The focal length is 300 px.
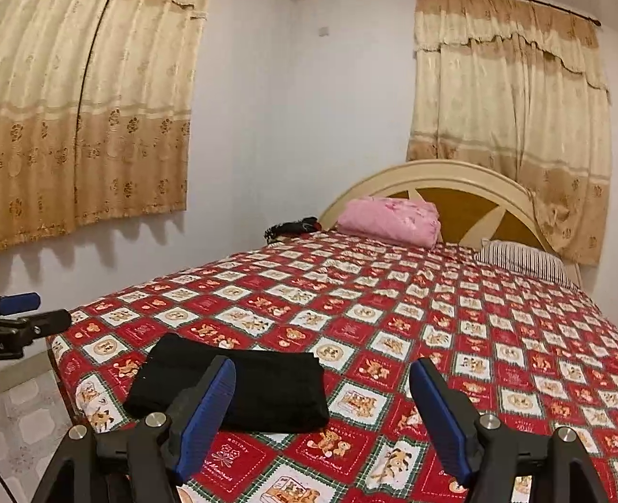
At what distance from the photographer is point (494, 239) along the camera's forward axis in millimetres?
1621

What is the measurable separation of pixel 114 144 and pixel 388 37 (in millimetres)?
2040

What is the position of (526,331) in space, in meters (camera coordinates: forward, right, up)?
(0.617, 0.590, -0.202)

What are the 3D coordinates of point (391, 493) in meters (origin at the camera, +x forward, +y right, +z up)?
(0.224, 0.085, -0.252)

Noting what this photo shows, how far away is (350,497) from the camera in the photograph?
22.5 centimetres

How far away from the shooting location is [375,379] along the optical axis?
44.4 centimetres

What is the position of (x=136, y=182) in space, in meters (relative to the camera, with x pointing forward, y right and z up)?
(1.319, -0.894, 0.376)

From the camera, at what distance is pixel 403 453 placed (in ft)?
0.921

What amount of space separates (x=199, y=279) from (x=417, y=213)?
126.6 centimetres

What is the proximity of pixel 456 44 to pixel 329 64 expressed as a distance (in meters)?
1.029

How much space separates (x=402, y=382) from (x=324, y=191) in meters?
1.958

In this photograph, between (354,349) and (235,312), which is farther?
(235,312)

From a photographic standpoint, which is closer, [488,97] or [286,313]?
[286,313]

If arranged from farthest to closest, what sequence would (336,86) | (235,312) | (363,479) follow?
(336,86) > (235,312) > (363,479)

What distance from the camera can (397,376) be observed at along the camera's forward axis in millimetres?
450

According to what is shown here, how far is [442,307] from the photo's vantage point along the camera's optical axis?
75.9cm

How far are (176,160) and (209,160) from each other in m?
0.324

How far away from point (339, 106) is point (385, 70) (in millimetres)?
468

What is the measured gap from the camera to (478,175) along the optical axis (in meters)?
1.627

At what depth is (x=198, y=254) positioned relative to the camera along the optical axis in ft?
6.108

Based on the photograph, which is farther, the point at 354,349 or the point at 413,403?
the point at 354,349

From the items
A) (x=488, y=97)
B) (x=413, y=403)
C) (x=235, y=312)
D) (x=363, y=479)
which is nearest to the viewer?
(x=363, y=479)

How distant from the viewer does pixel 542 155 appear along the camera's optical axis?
54.29 inches
